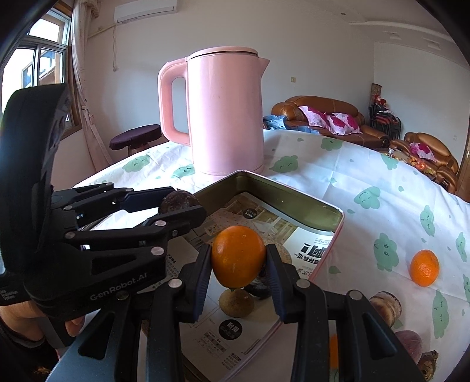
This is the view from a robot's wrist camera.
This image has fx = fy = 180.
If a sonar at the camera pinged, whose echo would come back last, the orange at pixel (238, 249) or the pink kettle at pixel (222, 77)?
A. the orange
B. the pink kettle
B
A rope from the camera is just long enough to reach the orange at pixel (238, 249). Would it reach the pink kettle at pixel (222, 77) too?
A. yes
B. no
B
